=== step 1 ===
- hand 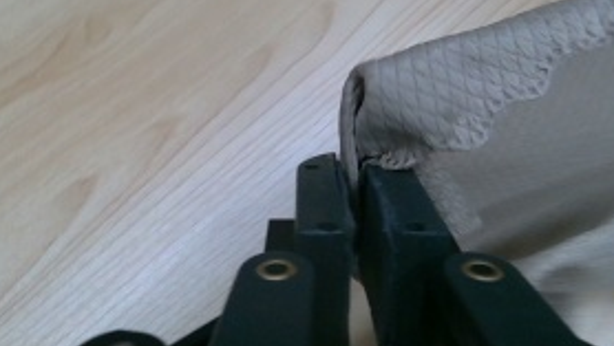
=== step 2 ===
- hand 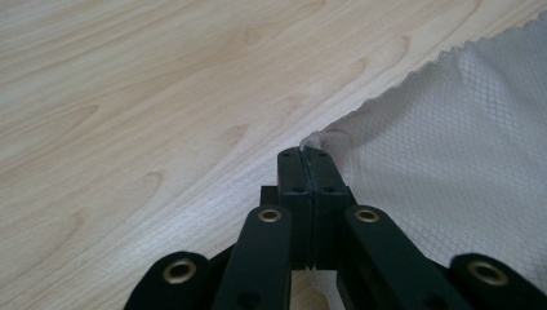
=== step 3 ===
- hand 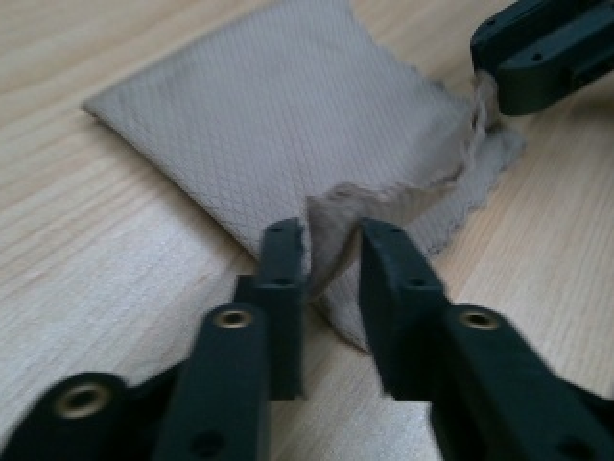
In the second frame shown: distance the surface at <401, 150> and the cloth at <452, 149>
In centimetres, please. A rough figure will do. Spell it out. two centimetres
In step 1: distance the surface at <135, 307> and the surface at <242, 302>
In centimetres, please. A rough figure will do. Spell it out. eleven centimetres
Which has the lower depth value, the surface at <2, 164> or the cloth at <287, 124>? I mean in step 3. the surface at <2, 164>
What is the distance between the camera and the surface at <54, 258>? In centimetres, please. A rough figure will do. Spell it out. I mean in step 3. eleven centimetres
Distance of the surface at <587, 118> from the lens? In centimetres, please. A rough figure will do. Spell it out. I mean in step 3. twenty centimetres
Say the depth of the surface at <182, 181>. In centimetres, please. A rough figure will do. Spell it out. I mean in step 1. seventeen centimetres
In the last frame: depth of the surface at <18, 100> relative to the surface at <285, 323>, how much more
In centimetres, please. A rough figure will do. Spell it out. six centimetres
